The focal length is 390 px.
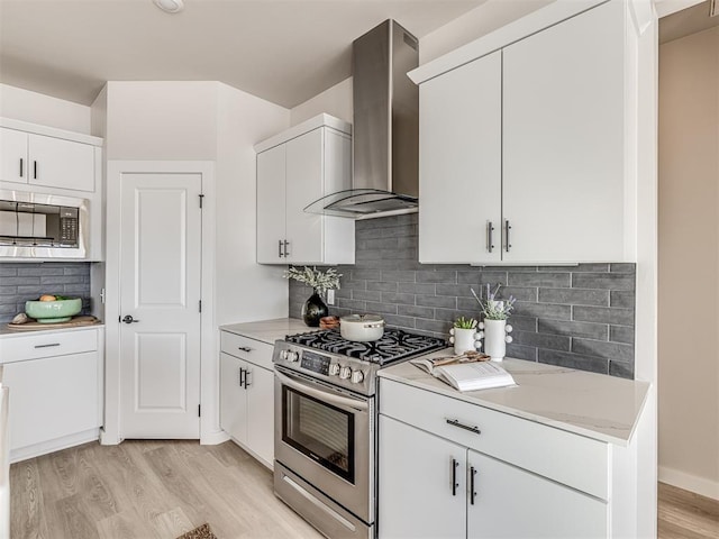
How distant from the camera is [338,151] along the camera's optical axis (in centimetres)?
263

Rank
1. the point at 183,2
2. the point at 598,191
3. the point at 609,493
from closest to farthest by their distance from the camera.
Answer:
the point at 609,493 → the point at 598,191 → the point at 183,2

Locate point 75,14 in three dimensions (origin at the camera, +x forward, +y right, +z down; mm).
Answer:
(2217, -1611, -1452)

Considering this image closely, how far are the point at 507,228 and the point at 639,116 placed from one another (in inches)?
27.9

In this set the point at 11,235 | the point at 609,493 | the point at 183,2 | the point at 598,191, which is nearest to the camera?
the point at 609,493

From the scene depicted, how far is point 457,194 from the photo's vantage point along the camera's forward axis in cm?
186

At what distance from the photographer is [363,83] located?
2422 mm

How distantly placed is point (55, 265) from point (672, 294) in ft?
14.9

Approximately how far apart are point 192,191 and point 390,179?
1.62 metres

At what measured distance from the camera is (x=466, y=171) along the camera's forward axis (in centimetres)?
183

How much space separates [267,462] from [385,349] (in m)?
1.20

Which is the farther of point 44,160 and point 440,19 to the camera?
point 44,160

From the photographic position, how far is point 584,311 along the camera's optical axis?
1.77 meters

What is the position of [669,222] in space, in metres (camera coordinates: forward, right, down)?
(2.42, 1.92, -0.29)

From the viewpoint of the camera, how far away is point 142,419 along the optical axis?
117 inches

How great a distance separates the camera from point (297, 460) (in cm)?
215

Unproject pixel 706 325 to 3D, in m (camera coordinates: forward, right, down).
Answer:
(2.29, 2.03, 0.33)

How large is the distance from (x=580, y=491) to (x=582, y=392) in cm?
40

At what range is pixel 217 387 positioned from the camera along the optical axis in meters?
2.98

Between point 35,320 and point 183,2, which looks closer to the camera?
point 183,2

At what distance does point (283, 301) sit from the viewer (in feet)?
11.4

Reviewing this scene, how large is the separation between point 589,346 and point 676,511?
1.29m

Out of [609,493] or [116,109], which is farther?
[116,109]
